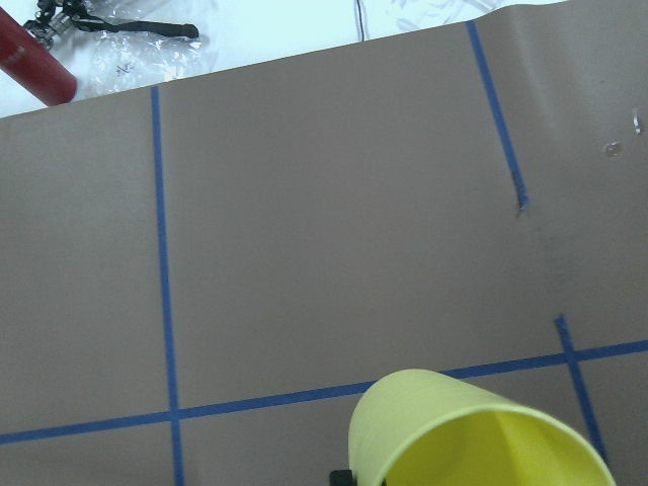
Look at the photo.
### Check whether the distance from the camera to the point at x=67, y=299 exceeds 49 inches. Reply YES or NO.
NO

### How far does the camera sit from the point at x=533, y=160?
20.1 inches.

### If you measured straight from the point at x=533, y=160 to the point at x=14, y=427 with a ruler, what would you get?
Approximately 25.0 inches.

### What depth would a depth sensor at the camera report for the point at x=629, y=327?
About 17.8 inches.

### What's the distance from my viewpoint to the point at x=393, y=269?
Close to 19.7 inches.

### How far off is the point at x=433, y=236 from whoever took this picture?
19.8 inches from the camera.

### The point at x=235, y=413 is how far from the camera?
I'd estimate 19.0 inches.

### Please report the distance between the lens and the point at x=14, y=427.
Approximately 20.2 inches.

